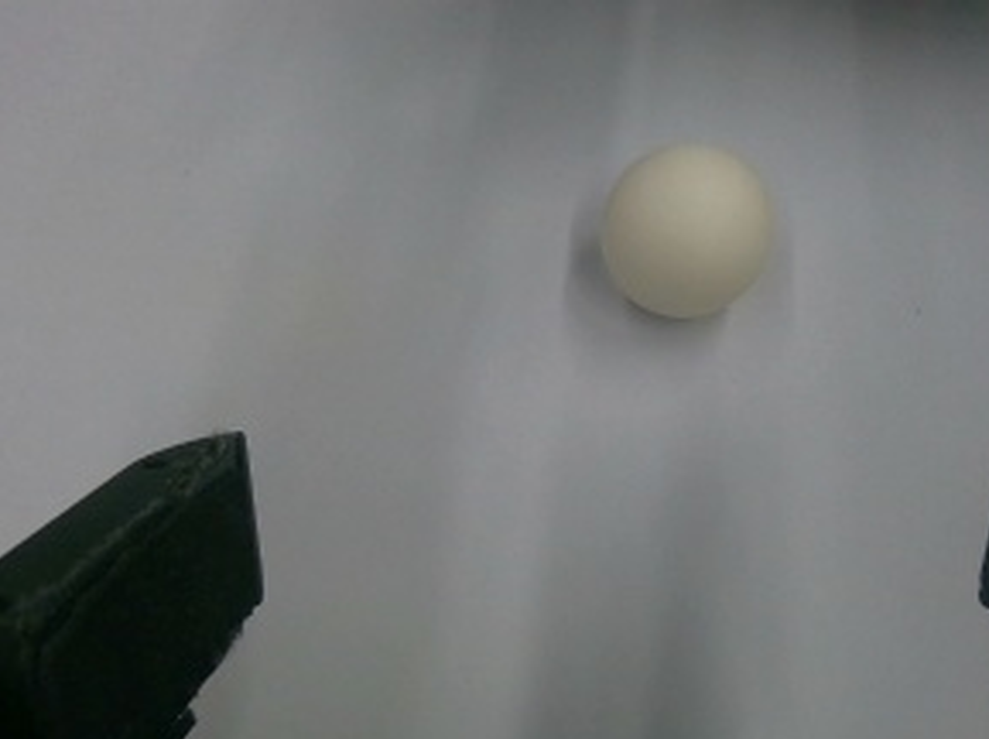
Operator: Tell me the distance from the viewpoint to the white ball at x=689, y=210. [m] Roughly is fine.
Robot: 0.16 metres
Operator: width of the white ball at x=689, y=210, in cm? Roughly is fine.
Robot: 4 centimetres
